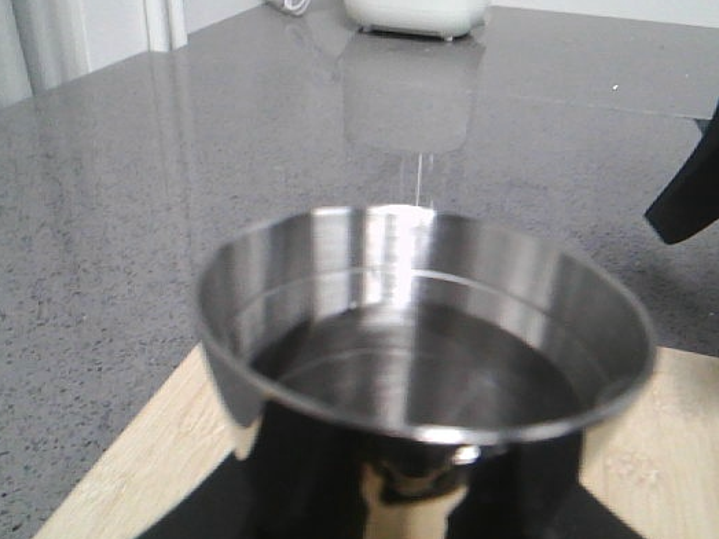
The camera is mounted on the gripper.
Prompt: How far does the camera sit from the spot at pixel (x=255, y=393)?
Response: I'd say 3 inches.

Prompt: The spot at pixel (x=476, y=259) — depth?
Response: Close to 5 inches.

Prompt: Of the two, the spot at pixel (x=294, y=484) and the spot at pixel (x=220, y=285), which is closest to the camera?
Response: The spot at pixel (x=294, y=484) is closer.

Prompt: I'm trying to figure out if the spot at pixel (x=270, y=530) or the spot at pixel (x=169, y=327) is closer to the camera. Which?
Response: That would be the spot at pixel (x=270, y=530).

